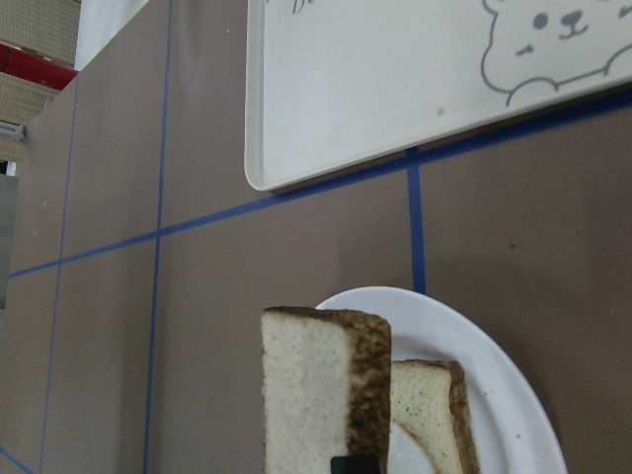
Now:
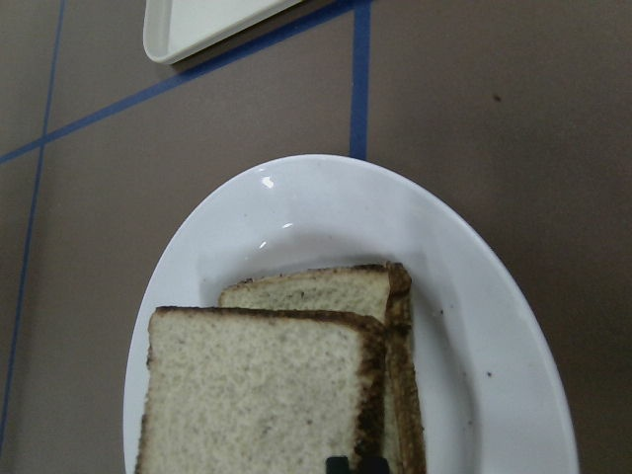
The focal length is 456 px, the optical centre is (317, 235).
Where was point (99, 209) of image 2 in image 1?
[216, 295]
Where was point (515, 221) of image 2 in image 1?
[530, 332]
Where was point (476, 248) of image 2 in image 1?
[502, 361]
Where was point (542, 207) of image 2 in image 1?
[546, 324]
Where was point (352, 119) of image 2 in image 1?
[412, 248]
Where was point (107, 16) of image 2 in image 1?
[205, 138]
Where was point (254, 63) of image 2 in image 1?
[334, 196]
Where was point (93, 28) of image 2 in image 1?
[194, 146]
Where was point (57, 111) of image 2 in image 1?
[169, 210]
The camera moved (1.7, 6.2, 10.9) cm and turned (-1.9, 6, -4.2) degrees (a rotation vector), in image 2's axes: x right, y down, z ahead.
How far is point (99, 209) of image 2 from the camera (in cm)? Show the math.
Match in image 1: (216, 295)
Lens distortion: small
With the camera's turn undone = (216, 295) rotated by (1.9, -6, 4.2) degrees = (161, 272)
Shift in y = 272 - 209 = 63 px
Pixels from centre = 272 - 235 = 37 px
Depth = (focal length · move down - pixels from centre · move ahead) / shift = (456 · 6.2 - 37 · 10.9) / 63 = (2827.2 - 403.3) / 63 = 2423.9 / 63 = 38.5 cm
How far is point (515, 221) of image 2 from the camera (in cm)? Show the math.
Match in image 1: (530, 332)
Lens distortion: small
With the camera's turn undone = (530, 332) rotated by (1.9, -6, 4.2) degrees = (467, 326)
Shift in y = 326 - 221 = 105 px
Pixels from centre = 326 - 235 = 91 px
Depth = (focal length · move down - pixels from centre · move ahead) / shift = (456 · 6.2 - 91 · 10.9) / 105 = (2827.2 - 991.9) / 105 = 1835.3 / 105 = 17.5 cm
